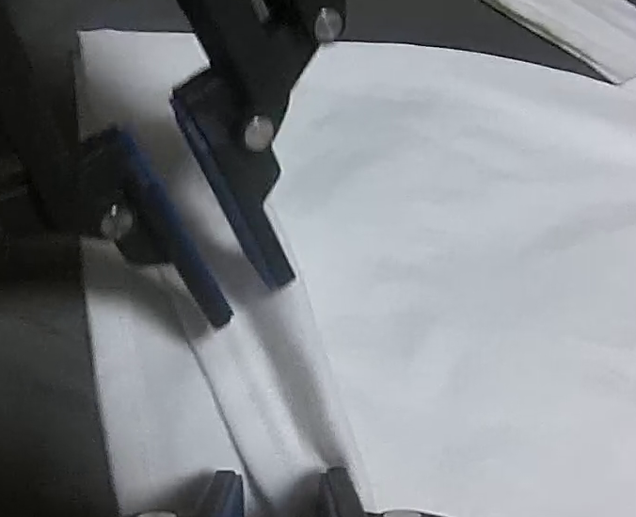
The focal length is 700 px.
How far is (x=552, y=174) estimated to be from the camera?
0.263m

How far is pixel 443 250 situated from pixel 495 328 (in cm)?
3.1

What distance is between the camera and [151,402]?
0.157m

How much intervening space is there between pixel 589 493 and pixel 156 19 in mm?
230

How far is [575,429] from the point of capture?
0.614ft

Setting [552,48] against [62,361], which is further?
[552,48]

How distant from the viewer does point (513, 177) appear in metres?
0.254

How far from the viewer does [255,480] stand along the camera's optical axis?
147 mm

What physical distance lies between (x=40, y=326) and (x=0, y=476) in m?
0.040

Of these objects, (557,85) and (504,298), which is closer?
(504,298)

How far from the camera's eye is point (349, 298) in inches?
7.71

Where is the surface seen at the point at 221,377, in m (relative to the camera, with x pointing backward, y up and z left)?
(-0.163, -0.028, 0.023)

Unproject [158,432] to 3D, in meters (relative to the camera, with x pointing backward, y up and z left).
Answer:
(-0.152, -0.039, 0.036)

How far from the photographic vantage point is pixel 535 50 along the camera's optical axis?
33.8cm

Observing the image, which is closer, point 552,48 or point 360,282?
point 360,282

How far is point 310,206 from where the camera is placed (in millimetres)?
215

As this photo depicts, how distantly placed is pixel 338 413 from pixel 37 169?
92 millimetres
